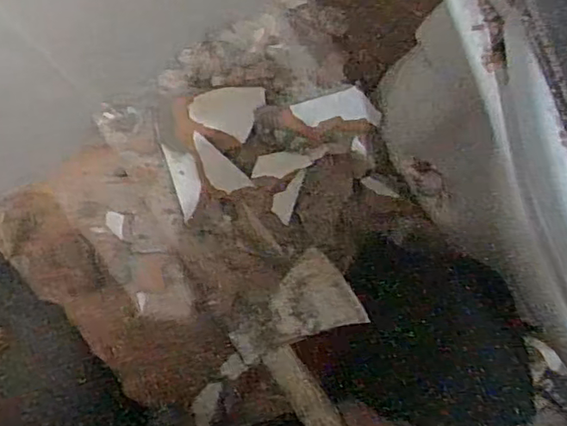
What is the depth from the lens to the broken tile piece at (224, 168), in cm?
70.3
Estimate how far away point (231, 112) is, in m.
0.718
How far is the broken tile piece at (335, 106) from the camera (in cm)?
72.3
